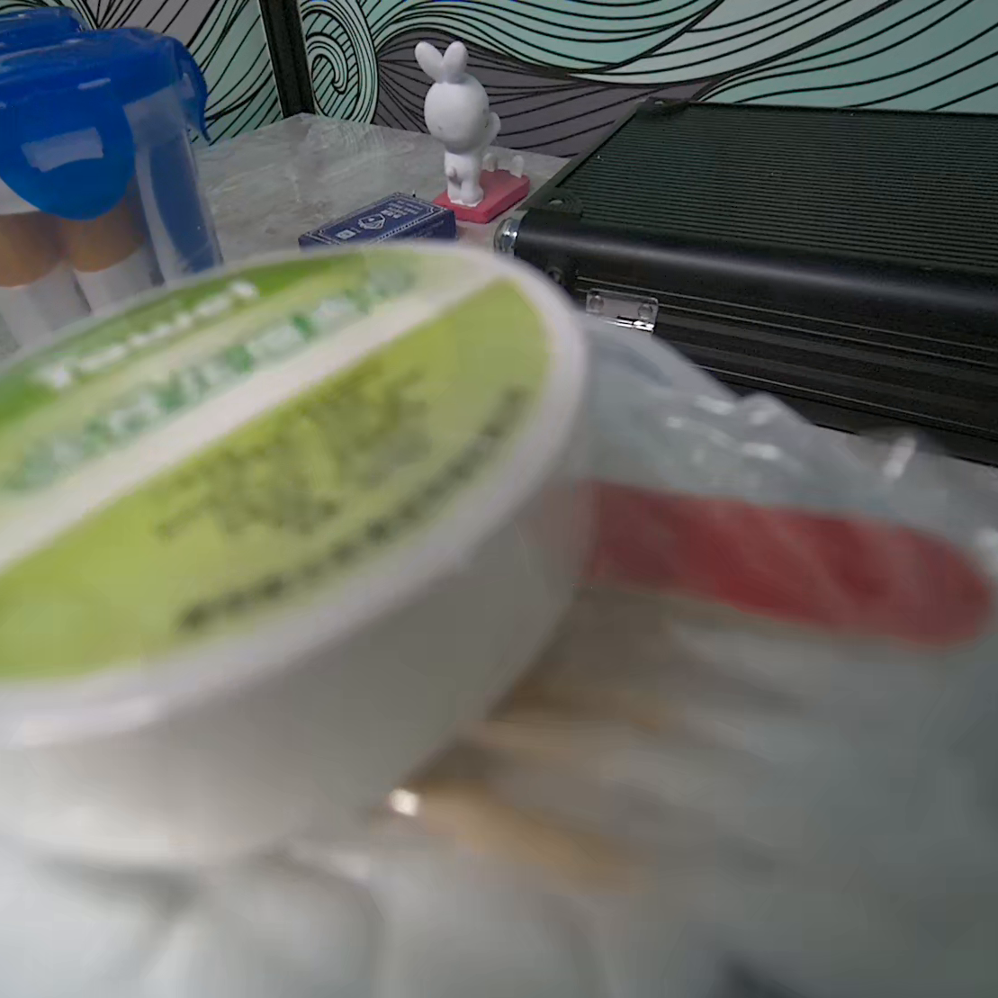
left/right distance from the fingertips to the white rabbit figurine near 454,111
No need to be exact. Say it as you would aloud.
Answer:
Two centimetres to the right.
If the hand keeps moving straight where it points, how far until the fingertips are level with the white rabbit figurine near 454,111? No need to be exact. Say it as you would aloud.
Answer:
Forty-one centimetres.
